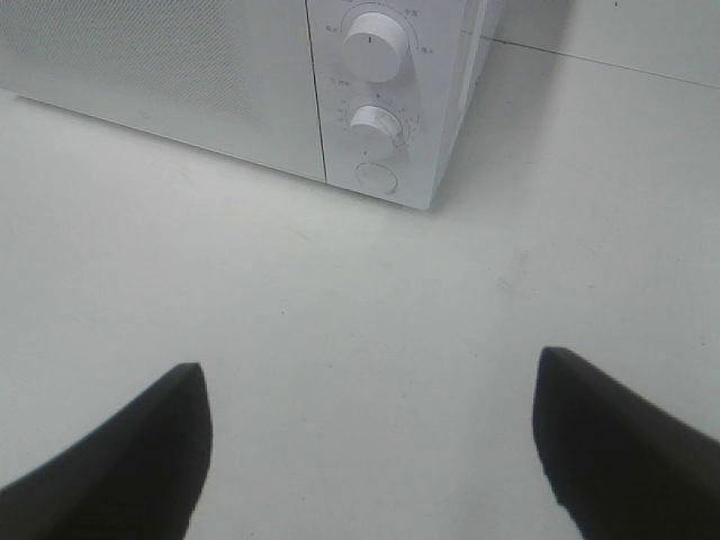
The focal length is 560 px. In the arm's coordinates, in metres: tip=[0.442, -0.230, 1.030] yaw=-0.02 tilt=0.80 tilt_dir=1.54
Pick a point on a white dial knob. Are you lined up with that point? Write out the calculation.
White dial knob: at (376, 47)
Where the gripper would land, going straight down: (343, 478)
Error right in the picture: about 0.016 m
Error up in the picture: about 0.224 m
Picture right, in the arm's axes = (cos(yaw), sin(yaw)) = (cos(-0.02), sin(-0.02)) = (1.000, -0.020)
Picture up, in the arm's axes = (-sin(yaw), cos(yaw)) = (0.020, 1.000)
Move = error right * picture right + error up * picture up = 0.016 * (1.000, -0.020) + 0.224 * (0.020, 1.000) = (0.020, 0.224) m
New position = tip + move = (0.442, -0.230) + (0.020, 0.224) = (0.462, -0.006) m
Distance to move = sqrt(0.020^2 + 0.224^2) = 0.225 m
Lined up (within 0.02 m)? 0.225 >= 0.02, so no
